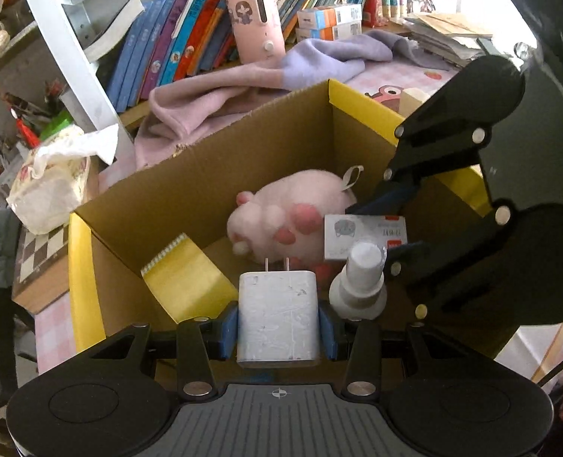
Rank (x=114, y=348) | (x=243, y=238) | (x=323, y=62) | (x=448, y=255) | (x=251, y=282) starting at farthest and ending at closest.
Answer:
(x=323, y=62) → (x=243, y=238) → (x=251, y=282) → (x=448, y=255) → (x=114, y=348)

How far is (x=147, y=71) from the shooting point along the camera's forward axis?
0.408 m

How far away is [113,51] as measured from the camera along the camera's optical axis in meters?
0.358

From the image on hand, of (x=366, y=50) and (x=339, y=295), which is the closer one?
(x=339, y=295)

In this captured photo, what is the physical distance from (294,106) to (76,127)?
29.6 cm

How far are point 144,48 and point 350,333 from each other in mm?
529

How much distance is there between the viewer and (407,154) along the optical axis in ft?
0.456

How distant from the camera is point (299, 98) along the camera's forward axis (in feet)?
0.678

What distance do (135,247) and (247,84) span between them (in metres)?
0.280

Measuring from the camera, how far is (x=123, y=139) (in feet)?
1.295

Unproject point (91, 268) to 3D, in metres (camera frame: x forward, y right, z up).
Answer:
(0.156, -0.128, -0.026)

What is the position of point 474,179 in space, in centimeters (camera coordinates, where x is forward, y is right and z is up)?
(12.9, 10.9, 2.9)

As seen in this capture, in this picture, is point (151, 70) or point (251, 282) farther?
point (151, 70)

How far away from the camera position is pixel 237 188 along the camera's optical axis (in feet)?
0.773

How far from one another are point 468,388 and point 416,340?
30 mm

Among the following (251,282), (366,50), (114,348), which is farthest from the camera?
(366,50)

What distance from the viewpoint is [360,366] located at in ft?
0.225

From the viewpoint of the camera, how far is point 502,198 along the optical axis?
8.5 cm

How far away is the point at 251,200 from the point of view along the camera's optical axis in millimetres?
229

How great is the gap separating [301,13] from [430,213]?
0.489 metres

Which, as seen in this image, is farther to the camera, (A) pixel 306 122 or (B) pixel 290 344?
(A) pixel 306 122

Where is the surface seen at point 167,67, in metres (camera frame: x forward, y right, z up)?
(0.422, -0.208, 0.298)

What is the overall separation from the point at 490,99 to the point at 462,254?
2.99 inches
